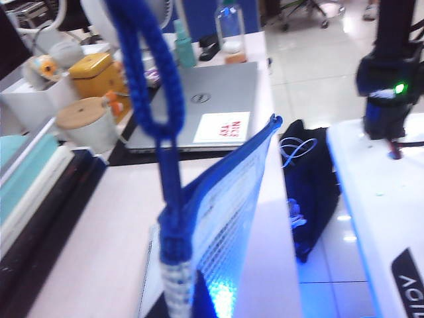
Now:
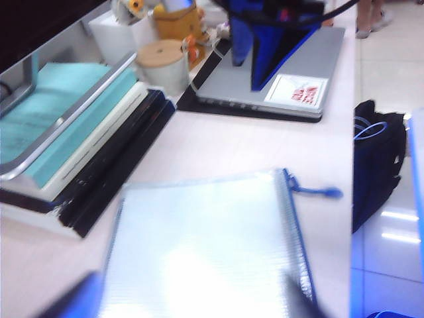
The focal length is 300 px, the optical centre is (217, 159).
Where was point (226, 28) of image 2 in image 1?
[149, 77]
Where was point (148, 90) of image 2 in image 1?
[74, 152]
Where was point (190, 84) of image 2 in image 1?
[119, 137]
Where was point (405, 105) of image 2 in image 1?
[331, 117]
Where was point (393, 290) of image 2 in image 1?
[361, 294]
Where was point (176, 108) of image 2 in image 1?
[107, 165]
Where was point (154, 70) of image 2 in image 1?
[77, 130]
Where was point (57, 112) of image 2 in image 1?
out of view
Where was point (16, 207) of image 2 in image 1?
out of view
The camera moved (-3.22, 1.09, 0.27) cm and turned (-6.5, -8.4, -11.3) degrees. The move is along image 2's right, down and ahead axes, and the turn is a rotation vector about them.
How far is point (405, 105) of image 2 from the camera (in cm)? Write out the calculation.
Same point in image 1: (331, 117)
Lens distortion: small
With the camera's turn undone = (331, 117) rotated by (6.5, 8.4, 11.3) degrees = (398, 108)
Disparity in x = 398 - 405 = -7 px, too small to triangulate
Estimated depth ≈ 177.7 cm
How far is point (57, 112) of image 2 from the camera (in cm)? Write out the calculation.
Same point in image 1: out of view, so can't triangulate
Estimated depth ≈ 43.5 cm
